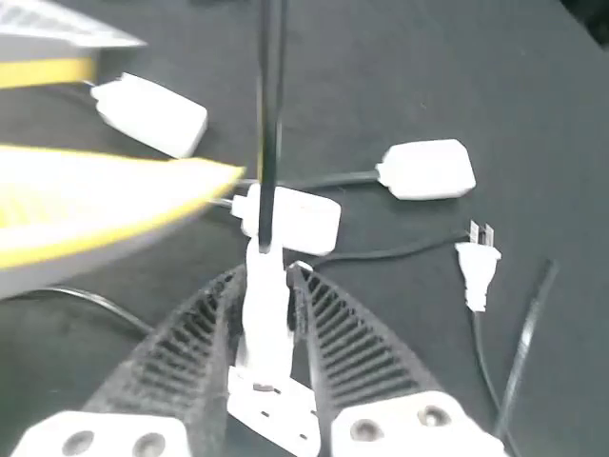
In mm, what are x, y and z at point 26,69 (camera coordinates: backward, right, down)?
(-113, -72, -40)

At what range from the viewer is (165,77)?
0.887 ft

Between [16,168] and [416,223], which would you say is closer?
[16,168]

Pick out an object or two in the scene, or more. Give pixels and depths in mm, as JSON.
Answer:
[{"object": "white outlet socket", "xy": [290, 217], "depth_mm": 241}, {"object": "white two-prong plug", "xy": [265, 319], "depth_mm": 116}, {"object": "loose plug", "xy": [475, 263], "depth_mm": 271}]

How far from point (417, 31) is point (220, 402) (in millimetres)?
306

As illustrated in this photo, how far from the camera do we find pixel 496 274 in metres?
0.278

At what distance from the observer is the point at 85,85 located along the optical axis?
259 millimetres

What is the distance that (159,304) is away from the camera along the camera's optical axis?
234 mm

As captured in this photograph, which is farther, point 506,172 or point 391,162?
point 506,172

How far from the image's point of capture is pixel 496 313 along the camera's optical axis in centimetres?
27.2

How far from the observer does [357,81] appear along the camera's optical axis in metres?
0.297

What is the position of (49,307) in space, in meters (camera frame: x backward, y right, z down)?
(-0.224, -0.129, 0.044)

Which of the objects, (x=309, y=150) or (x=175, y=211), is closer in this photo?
(x=175, y=211)

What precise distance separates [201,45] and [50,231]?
23.1 cm

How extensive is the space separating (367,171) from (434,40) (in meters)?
0.122

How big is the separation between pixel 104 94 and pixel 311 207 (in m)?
0.133

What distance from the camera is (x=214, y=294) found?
11.5 centimetres

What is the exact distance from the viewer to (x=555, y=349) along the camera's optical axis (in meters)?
0.273
